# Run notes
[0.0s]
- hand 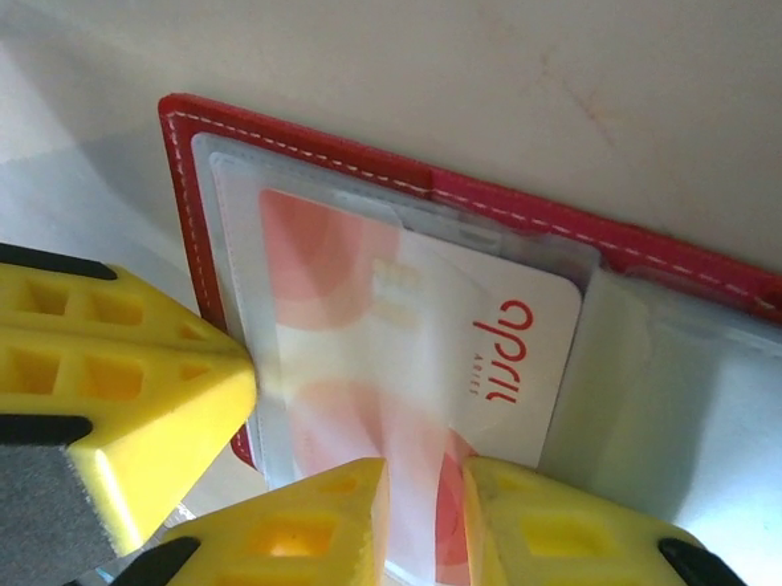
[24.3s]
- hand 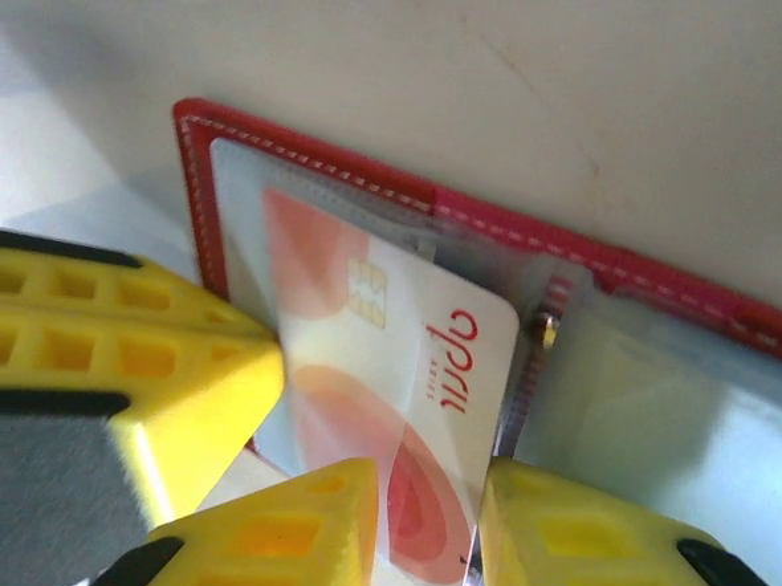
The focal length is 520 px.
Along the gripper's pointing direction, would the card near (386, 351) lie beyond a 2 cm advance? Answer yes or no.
no
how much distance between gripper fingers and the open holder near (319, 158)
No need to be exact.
around 6 cm
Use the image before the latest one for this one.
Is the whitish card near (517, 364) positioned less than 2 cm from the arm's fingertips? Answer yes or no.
no
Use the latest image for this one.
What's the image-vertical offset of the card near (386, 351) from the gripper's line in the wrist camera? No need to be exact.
up 2 cm
